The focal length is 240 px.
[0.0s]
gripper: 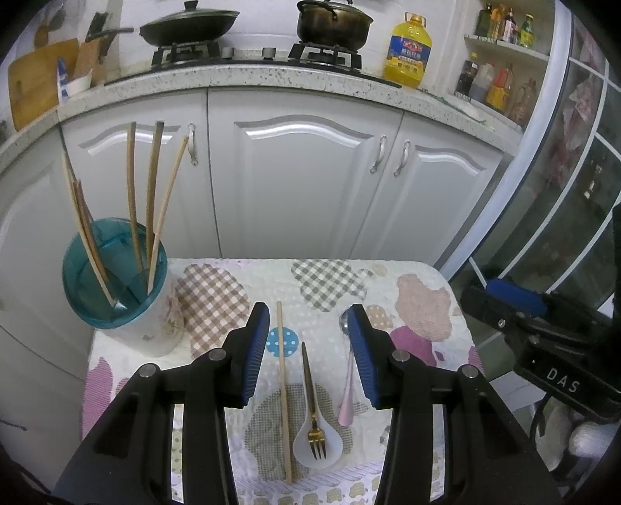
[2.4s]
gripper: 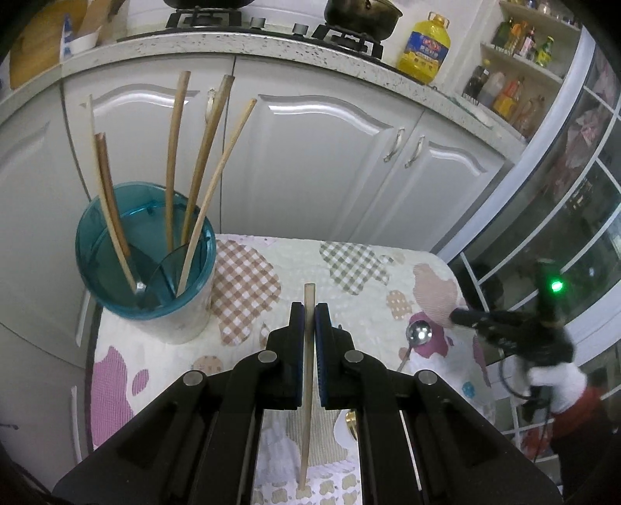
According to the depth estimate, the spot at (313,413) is 8.7 inches from the camera.
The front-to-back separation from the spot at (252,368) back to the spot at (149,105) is 11.1 inches.
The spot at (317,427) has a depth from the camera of 8.3 inches.
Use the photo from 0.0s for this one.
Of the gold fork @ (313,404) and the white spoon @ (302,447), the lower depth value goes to the white spoon.
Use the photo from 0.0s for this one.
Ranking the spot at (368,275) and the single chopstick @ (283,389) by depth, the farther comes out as the spot at (368,275).
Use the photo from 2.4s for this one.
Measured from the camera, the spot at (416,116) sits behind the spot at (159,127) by 2.5 inches.
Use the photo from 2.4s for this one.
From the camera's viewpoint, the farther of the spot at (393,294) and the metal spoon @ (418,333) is the spot at (393,294).
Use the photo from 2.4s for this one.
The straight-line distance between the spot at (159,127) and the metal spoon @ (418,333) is 25.2 inches.
